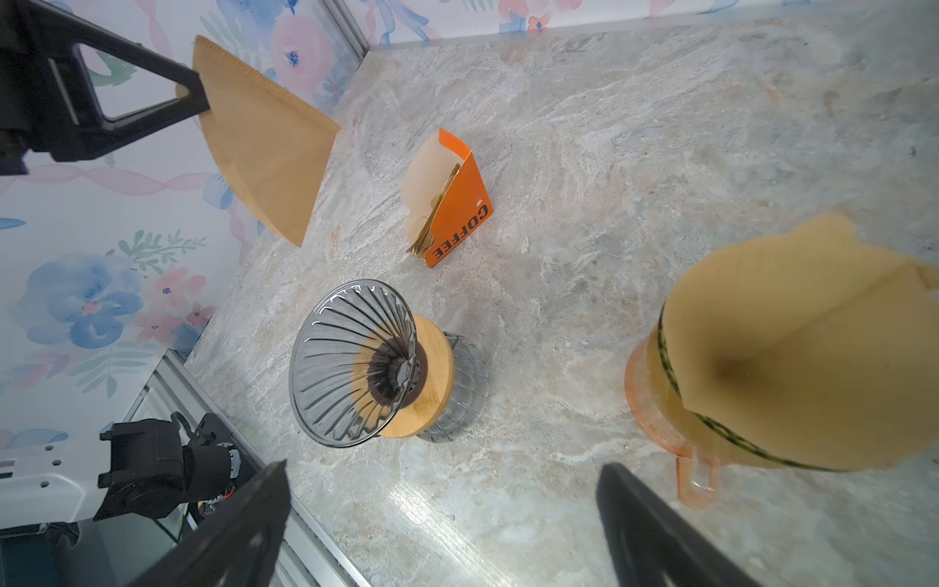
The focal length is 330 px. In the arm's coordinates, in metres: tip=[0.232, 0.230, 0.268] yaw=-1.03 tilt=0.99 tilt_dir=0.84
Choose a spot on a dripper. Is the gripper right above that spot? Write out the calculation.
Dripper: pixel (356, 361)
Spot straight below the gripper: (553, 469)
Error right in the picture: about -0.138 m
Error up in the picture: about 0.081 m
Picture right, in the arm's axes = (cos(yaw), sin(yaw)) = (cos(-1.03), sin(-1.03)) = (0.515, -0.857)
Picture up, in the arm's axes = (-sin(yaw), cos(yaw)) = (0.857, 0.515)
Move = error right * picture right + error up * picture up = -0.138 * (0.515, -0.857) + 0.081 * (0.857, 0.515) = (-0.002, 0.160) m
Target = tip + move = (0.232, 0.230) + (-0.002, 0.160) = (0.230, 0.390) m
Length of the move = sqrt((-0.002)^2 + 0.160^2) = 0.160 m
Lined up (within 0.02 m)? 0.160 >= 0.02, so no
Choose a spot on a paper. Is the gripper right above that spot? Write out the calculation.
Paper: pixel (264, 147)
Spot straight below the gripper: (553, 469)
Error right in the picture: about -0.140 m
Error up in the picture: about 0.196 m
Picture right, in the arm's axes = (cos(yaw), sin(yaw)) = (cos(-1.03), sin(-1.03)) = (0.515, -0.857)
Picture up, in the arm's axes = (-sin(yaw), cos(yaw)) = (0.857, 0.515)
Move = error right * picture right + error up * picture up = -0.140 * (0.515, -0.857) + 0.196 * (0.857, 0.515) = (0.096, 0.221) m
Target = tip + move = (0.232, 0.230) + (0.096, 0.221) = (0.328, 0.451) m
Length of the move = sqrt(0.096^2 + 0.221^2) = 0.241 m
Lined up (within 0.02 m)? 0.241 >= 0.02, so no
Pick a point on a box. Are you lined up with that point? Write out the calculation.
Box: pixel (453, 208)
Spot straight below the gripper: (553, 469)
Error right in the picture: about -0.064 m
Error up in the picture: about 0.249 m
Picture right, in the arm's axes = (cos(yaw), sin(yaw)) = (cos(-1.03), sin(-1.03)) = (0.515, -0.857)
Picture up, in the arm's axes = (-sin(yaw), cos(yaw)) = (0.857, 0.515)
Move = error right * picture right + error up * picture up = -0.064 * (0.515, -0.857) + 0.249 * (0.857, 0.515) = (0.180, 0.183) m
Target = tip + move = (0.232, 0.230) + (0.180, 0.183) = (0.412, 0.413) m
Length of the move = sqrt(0.180^2 + 0.183^2) = 0.257 m
Lined up (within 0.02 m)? 0.257 >= 0.02, so no
